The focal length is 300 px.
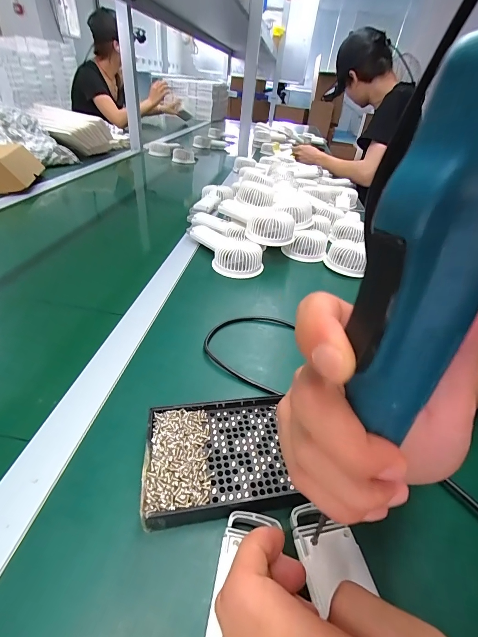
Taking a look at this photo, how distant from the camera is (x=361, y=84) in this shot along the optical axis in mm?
1094

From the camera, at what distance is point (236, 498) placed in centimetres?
22.6

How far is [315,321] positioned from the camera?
115 millimetres

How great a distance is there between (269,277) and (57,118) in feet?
3.31

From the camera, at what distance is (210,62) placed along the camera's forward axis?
2.24m

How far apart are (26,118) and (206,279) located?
86.3 centimetres

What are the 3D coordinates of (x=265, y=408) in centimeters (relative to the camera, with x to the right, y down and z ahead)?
(2.6, 8.8, 29.2)

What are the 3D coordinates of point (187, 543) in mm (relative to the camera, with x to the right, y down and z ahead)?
(-36, 158, 212)

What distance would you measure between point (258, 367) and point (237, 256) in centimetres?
21.7

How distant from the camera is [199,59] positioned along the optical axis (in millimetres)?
2242

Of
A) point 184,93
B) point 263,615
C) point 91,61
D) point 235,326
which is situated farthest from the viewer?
point 184,93

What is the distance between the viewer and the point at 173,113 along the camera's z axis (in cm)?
191.0

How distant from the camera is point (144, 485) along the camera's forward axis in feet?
0.72

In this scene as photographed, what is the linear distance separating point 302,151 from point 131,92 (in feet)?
2.19

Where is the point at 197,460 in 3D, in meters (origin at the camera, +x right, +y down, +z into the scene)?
(-0.033, 0.114, 0.242)

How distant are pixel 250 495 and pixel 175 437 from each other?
0.245ft

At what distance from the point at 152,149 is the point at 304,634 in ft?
4.38

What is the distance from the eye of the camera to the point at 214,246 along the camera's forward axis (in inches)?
21.42

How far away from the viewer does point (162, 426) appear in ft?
0.84

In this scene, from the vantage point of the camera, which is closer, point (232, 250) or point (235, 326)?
point (235, 326)

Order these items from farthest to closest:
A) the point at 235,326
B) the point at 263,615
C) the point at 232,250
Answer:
1. the point at 232,250
2. the point at 235,326
3. the point at 263,615

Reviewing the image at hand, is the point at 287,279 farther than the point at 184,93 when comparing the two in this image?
No

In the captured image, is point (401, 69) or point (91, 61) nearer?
point (401, 69)
